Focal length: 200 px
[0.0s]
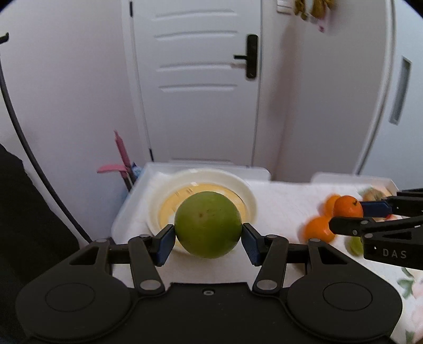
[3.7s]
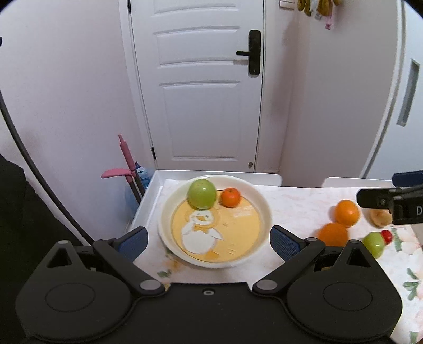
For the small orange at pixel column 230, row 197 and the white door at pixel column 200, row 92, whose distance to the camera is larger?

the white door

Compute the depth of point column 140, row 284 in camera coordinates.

about 0.060 m

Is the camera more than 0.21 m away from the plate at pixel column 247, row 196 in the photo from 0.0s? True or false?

true

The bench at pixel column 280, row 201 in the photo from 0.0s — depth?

about 0.389 m

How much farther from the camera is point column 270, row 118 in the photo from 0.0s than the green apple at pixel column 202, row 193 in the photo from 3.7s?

0.843 m

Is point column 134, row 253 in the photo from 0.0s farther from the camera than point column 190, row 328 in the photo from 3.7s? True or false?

true

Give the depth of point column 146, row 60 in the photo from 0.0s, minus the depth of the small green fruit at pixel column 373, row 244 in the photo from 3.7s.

0.760 m

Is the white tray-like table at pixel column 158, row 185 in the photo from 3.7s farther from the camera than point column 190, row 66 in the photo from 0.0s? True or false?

false

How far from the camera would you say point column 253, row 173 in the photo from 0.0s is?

about 0.421 m

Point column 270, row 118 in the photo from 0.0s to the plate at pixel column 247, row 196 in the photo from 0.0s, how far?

about 0.993 m

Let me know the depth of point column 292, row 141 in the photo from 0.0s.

about 1.071 m

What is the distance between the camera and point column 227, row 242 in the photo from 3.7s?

about 0.324 m

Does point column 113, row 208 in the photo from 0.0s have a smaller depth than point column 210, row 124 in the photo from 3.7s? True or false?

true

